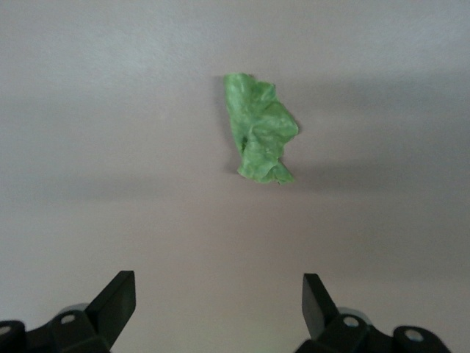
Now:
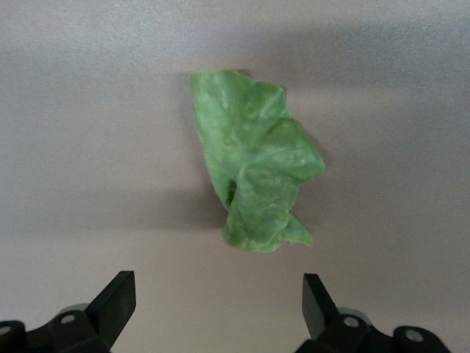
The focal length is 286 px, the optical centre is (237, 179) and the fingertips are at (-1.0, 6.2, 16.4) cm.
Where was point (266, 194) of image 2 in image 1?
[264, 144]
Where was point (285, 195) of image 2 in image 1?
[275, 147]
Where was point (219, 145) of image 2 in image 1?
[238, 113]
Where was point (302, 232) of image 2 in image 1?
[287, 174]
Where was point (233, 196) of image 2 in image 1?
[245, 146]
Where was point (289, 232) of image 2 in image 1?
[278, 173]
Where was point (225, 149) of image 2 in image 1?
[241, 116]
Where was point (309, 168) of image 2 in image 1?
[289, 129]
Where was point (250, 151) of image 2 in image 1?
[255, 117]
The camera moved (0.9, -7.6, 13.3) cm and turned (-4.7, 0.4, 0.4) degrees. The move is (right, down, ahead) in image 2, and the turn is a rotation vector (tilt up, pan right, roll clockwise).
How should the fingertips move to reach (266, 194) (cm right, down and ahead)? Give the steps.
Same point in image 1: (264, 144)
Lens distortion: small
With the camera's turn undone = (264, 144) rotated by (4.7, -0.4, -0.4) degrees = (262, 120)
Disparity in y = 120 - 194 = -74 px
Pixels from centre = 120 - 179 = -59 px
Depth = (focal length * move down - pixels from centre * move ahead) / disparity = (286 * (-7.6) - (-59) * 13.3) / (-74) = (-2173.6 - (-784.7)) / (-74) = -1388.9 / (-74) = 18.8 cm
Right of the camera = (x - centre x) * depth / focal length = (266 - 237) * 18.8 / 286 = 1.9 cm
Down from the camera = (y - centre y) * depth / focal length = (194 - 179) * 18.8 / 286 = 1.0 cm
From the fingertips = (right, down, depth) - fingertips = (1.9, 1.0, 18.8) - (-1.0, 6.2, 16.4) = (2.9, -5.2, 2.4) cm
Between the fingers? no
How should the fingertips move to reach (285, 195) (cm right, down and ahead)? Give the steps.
Same point in image 1: (275, 147)
Lens distortion: small
With the camera's turn undone = (275, 147) rotated by (4.7, -0.4, -0.4) degrees = (273, 123)
Disparity in y = 123 - 195 = -72 px
Pixels from centre = 123 - 179 = -56 px
Depth = (focal length * move down - pixels from centre * move ahead) / disparity = (286 * (-7.6) - (-56) * 13.3) / (-72) = (-2173.6 - (-744.8)) / (-72) = -1428.8 / (-72) = 19.8 cm
Right of the camera = (x - centre x) * depth / focal length = (285 - 237) * 19.8 / 286 = 3.3 cm
Down from the camera = (y - centre y) * depth / focal length = (195 - 179) * 19.8 / 286 = 1.1 cm
From the fingertips = (right, down, depth) - fingertips = (3.3, 1.1, 19.8) - (-1.0, 6.2, 16.4) = (4.3, -5.1, 3.4) cm
Between the fingers? no
